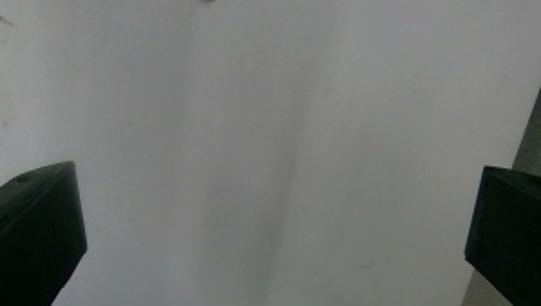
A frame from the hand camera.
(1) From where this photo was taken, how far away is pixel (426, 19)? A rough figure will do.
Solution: roughly 18 cm
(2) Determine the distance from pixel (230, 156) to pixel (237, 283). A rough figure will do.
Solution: roughly 8 cm
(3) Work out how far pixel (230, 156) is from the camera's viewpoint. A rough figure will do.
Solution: roughly 20 cm
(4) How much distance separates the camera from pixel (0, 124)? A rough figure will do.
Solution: roughly 19 cm
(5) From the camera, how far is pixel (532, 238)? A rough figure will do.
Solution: roughly 8 cm
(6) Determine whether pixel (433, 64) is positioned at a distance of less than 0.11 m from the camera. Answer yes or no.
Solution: no
